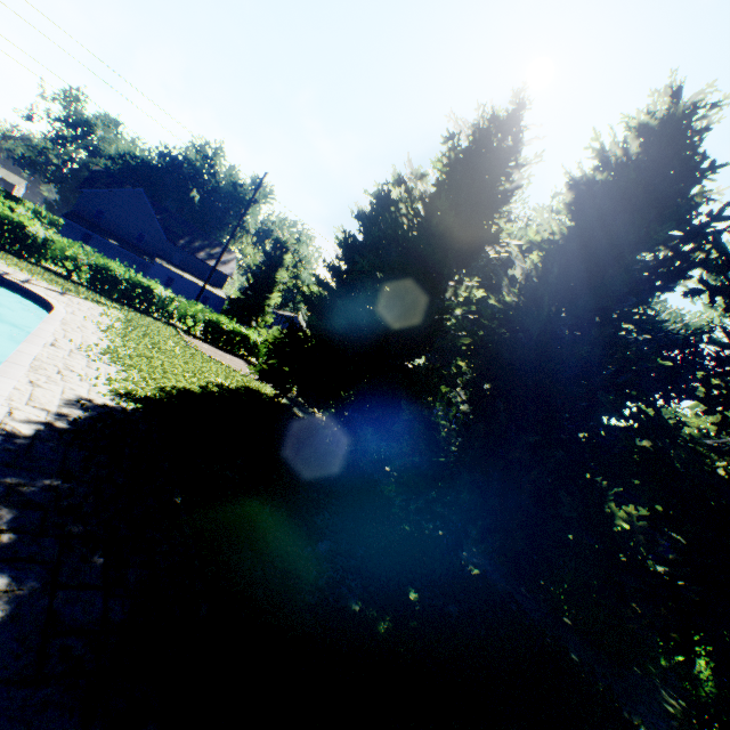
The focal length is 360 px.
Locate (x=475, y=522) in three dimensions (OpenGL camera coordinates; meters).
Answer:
(2.35, -3.37, -7.79)

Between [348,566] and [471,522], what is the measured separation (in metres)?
3.15

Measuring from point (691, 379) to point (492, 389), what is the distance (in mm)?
27105

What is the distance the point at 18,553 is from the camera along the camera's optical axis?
322 centimetres

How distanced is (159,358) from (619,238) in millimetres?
13536

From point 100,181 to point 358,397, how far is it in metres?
56.7

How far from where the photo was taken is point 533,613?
794 centimetres

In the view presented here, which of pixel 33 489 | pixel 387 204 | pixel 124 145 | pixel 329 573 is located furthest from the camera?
pixel 124 145

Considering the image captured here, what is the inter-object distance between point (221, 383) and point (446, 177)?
11055mm

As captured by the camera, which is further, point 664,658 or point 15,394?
point 664,658

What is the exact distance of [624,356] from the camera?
309 inches

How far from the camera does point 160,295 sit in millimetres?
22031

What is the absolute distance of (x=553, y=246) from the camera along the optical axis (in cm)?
792

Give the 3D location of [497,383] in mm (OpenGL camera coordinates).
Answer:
(3040, -431, -8352)

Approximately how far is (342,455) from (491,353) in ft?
22.1

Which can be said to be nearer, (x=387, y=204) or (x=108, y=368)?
(x=108, y=368)

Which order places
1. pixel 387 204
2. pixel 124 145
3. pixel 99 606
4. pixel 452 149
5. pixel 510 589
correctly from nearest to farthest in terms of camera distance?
pixel 99 606
pixel 510 589
pixel 452 149
pixel 387 204
pixel 124 145

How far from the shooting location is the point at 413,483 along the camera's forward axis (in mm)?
8266

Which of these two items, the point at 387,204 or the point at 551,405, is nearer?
the point at 551,405

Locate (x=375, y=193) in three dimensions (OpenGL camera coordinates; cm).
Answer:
(46, 736, -1564)

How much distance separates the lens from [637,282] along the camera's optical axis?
8.38 m

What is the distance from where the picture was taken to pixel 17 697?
2301 mm

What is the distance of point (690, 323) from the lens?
26.6m
